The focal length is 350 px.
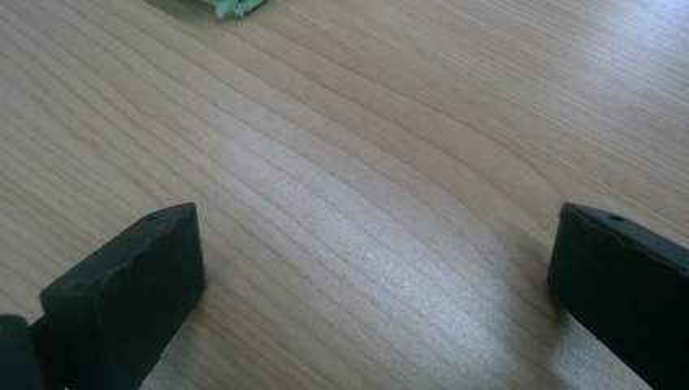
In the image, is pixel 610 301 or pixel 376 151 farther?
pixel 376 151

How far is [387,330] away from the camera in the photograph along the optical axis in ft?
0.301

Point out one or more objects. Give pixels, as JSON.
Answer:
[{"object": "green cloth", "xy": [231, 7]}]

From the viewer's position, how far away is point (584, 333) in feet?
0.300

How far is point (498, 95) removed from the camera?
0.124 metres

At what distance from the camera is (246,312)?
0.094 m

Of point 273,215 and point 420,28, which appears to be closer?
point 273,215

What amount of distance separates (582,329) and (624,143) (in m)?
0.064

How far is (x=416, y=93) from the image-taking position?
0.407 ft

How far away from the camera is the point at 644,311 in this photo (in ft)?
0.205

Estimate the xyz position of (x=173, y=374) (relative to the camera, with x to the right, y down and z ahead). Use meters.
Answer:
(-0.043, 0.045, 0.087)

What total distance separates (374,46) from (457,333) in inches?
4.07

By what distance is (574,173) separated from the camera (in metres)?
0.111

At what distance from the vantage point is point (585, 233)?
0.239ft

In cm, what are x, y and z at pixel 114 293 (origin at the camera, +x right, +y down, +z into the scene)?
(-3.7, 1.6, 5.6)

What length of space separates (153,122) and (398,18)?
0.100 meters

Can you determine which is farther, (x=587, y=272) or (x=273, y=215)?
(x=273, y=215)

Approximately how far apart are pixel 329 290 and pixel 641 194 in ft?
0.327
